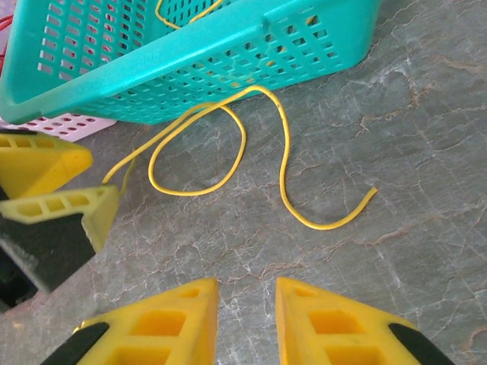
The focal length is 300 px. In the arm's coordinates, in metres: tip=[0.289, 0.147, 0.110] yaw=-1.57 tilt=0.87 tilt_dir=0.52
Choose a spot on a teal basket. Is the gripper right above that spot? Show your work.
Teal basket: at (132, 55)
Where the gripper would land: (330, 278)
Error right in the picture ≈ -0.052 m
Error up in the picture ≈ 0.099 m
Picture right, in the arm's axes = (cos(yaw), sin(yaw)) = (cos(-1.57), sin(-1.57)) = (0.001, -1.000)
Picture up, in the arm's axes = (-sin(yaw), cos(yaw)) = (1.000, 0.001)
Move = error right * picture right + error up * picture up = -0.052 * (0.001, -1.000) + 0.099 * (1.000, 0.001) = (0.099, 0.052) m
New position = tip + move = (0.289, 0.147) + (0.099, 0.052) = (0.388, 0.199) m
Distance to move = sqrt(0.099^2 + 0.052^2) = 0.112 m
Lined up (within 0.02 m)? 0.112 >= 0.02, so no
